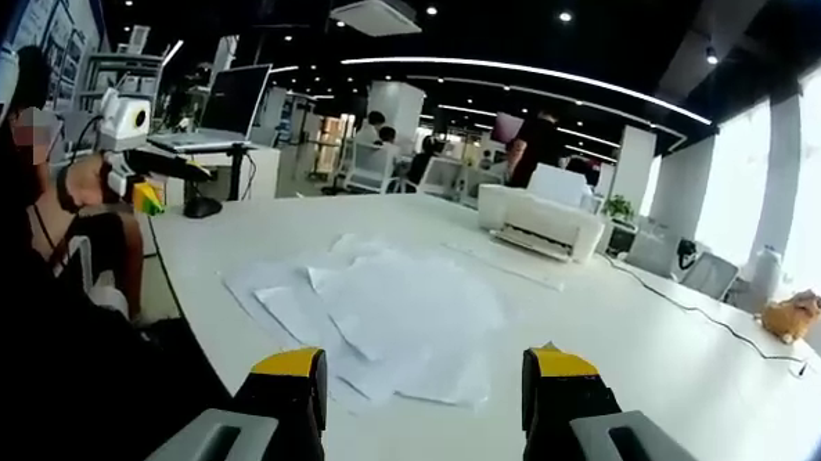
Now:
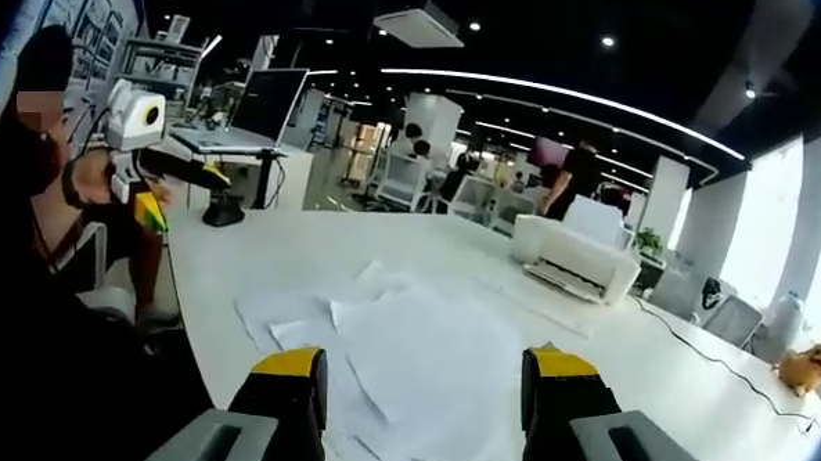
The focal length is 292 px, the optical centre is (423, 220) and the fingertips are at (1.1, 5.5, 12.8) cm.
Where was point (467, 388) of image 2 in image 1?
[442, 332]
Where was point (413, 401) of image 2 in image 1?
[391, 344]
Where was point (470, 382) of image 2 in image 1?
[444, 327]
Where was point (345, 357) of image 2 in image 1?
[327, 315]
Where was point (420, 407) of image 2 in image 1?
[399, 348]
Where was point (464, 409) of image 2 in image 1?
[442, 348]
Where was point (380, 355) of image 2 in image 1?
[357, 308]
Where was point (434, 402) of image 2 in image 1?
[410, 343]
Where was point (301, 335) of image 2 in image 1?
[285, 299]
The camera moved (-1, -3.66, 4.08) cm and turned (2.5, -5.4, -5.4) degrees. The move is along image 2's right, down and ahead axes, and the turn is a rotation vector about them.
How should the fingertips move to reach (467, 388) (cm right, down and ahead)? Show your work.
Match in image 1: (442, 332)
Lens distortion: too large to triangulate
Depth ≈ 29.3 cm
Right of the camera ≈ 5.1 cm
Down from the camera ≈ 19.3 cm
From the fingertips = (right, down, depth) − fingertips = (5.1, 19.3, 29.3) − (1.1, 5.5, 12.8) = (4.0, 13.8, 16.5) cm
Would the fingertips close on that exact spot? no
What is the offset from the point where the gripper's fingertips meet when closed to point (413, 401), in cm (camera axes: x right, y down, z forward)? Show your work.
Match in image 1: (391, 344)
Lens distortion: too large to triangulate
Depth ≈ 25.5 cm
Right of the camera ≈ -1.0 cm
Down from the camera ≈ 18.4 cm
From the fingertips = (right, down, depth) − fingertips = (-1.0, 18.4, 25.5) − (1.1, 5.5, 12.8) = (-2.1, 12.9, 12.7) cm
Would the fingertips close on that exact spot? no
